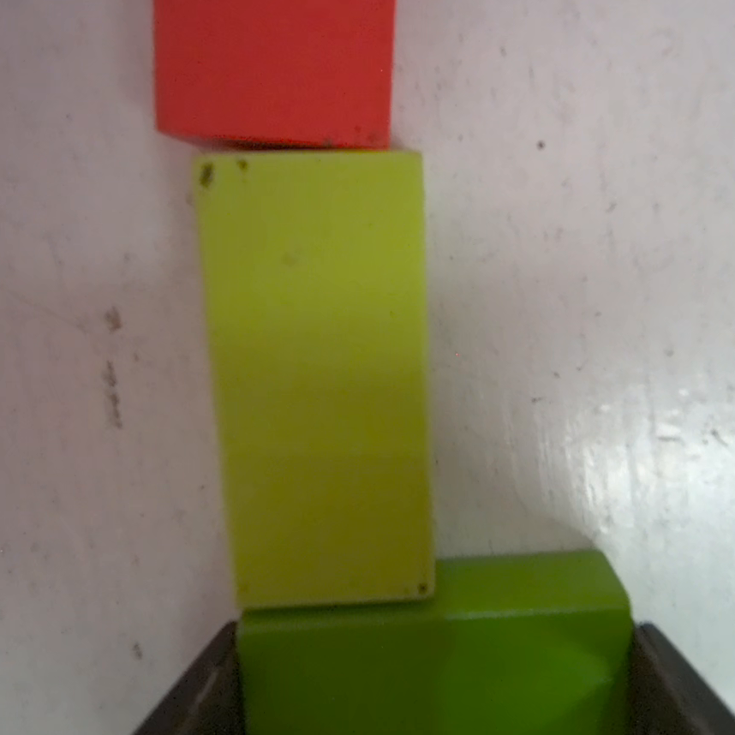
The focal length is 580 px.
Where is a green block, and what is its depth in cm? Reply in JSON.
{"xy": [468, 684], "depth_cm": 8.7}
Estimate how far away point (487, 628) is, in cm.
8.5
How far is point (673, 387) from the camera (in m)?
0.096
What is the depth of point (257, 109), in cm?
7.2
